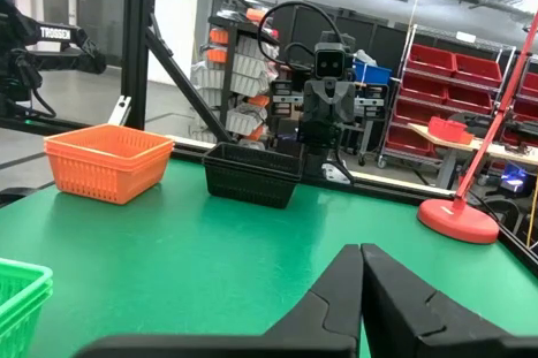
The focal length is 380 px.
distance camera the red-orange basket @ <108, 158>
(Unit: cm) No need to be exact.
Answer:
From the lens, the red-orange basket @ <108, 158> is about 45 centimeters away.
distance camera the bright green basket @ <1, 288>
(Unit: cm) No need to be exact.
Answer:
From the lens, the bright green basket @ <1, 288> is about 23 centimeters away.
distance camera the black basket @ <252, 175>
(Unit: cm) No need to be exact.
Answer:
From the lens, the black basket @ <252, 175> is about 56 centimeters away.
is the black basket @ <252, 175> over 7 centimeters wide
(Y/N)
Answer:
Y
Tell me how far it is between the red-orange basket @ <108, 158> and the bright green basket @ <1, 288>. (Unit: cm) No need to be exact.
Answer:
Straight-line distance, the red-orange basket @ <108, 158> to the bright green basket @ <1, 288>: 25 centimeters.
